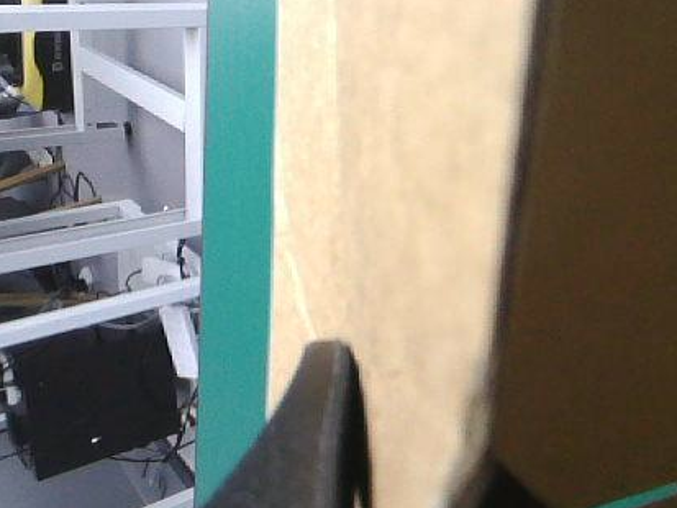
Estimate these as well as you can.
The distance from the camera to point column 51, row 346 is 2.92 m.
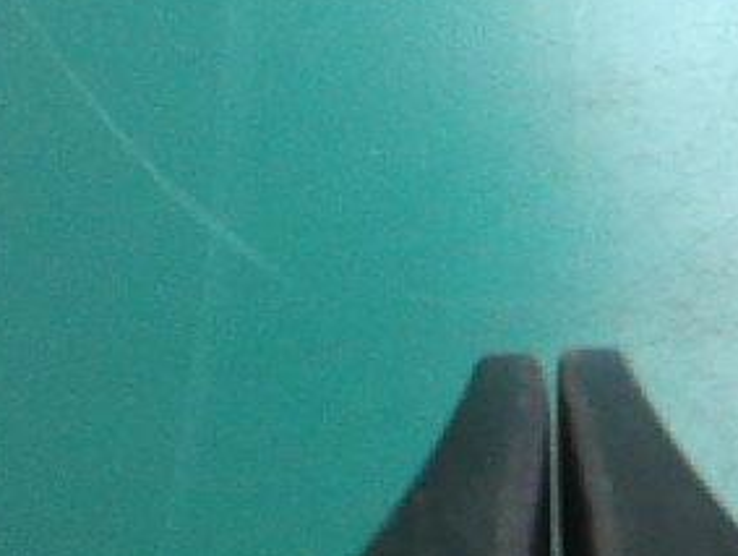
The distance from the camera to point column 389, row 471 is 0.31 m.
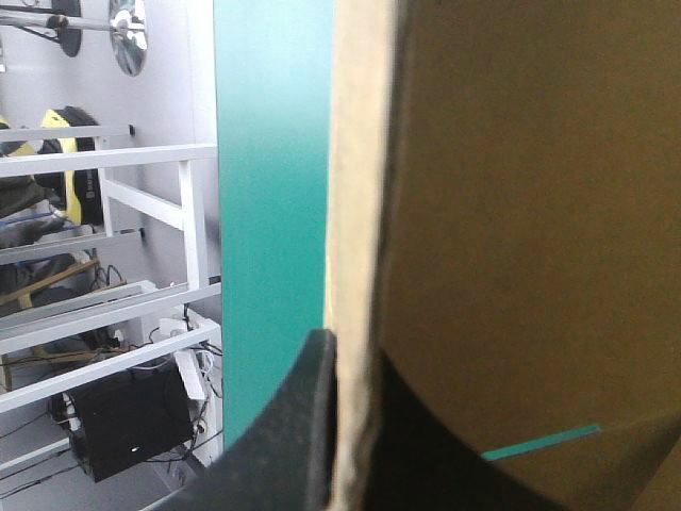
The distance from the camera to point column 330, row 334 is 0.11 m.
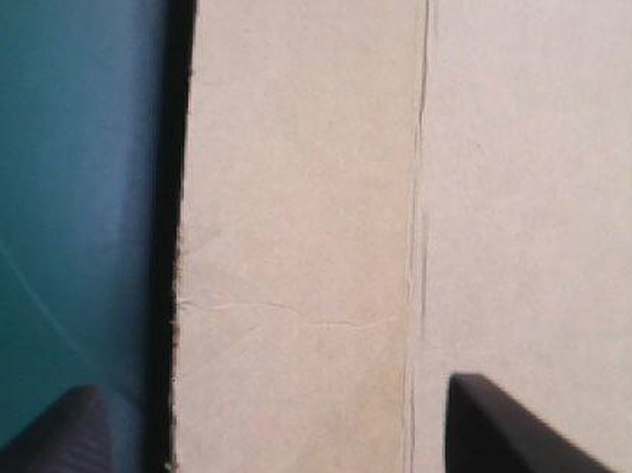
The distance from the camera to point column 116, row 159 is 0.25 m.
